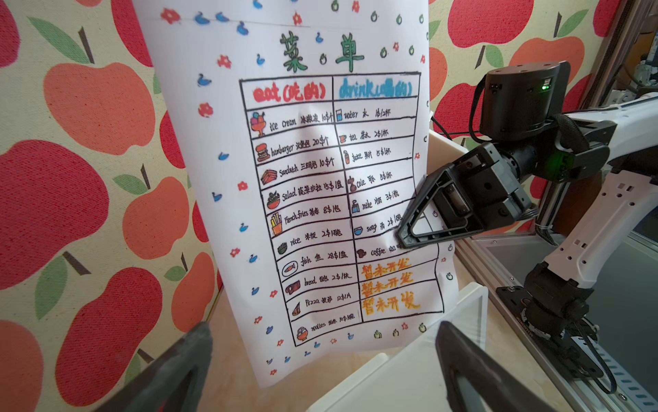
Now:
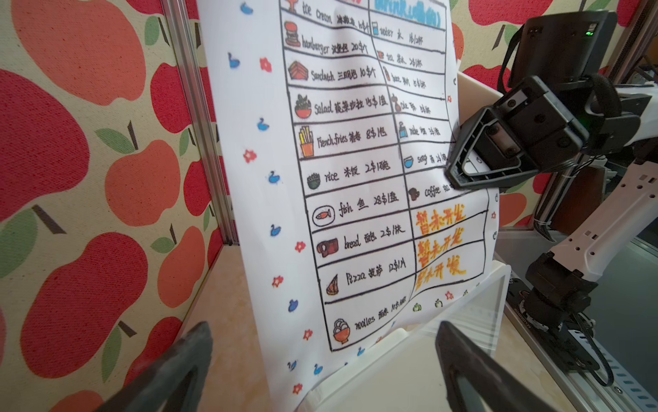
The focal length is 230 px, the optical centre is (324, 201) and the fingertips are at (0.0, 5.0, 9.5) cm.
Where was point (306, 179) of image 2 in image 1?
[277, 249]
